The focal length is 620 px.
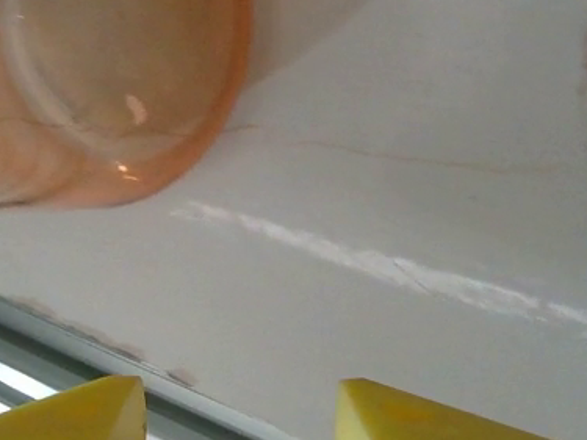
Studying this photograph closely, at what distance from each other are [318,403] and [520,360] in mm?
56

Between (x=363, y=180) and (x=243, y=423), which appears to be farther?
(x=243, y=423)

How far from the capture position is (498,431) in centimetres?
7.7

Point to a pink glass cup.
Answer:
[116,14]

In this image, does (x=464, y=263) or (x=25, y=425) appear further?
(x=464, y=263)

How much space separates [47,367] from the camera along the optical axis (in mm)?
219

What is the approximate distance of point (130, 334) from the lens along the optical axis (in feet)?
0.649

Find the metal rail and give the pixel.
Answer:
(47,390)

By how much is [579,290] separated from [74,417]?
0.113 m

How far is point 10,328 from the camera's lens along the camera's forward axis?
0.222 m

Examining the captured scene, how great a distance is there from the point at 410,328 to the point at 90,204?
10.3cm

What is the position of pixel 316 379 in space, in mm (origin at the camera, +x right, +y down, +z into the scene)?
(6, 44, 175)

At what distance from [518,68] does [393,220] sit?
0.146 ft

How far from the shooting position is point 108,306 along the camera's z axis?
19.8 cm

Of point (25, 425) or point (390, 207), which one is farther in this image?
point (390, 207)

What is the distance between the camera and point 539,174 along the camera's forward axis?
139mm

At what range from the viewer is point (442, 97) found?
142mm

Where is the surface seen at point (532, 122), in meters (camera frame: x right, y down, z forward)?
(0.051, -0.021, 0.137)

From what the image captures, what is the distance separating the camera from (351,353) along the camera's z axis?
0.169 metres
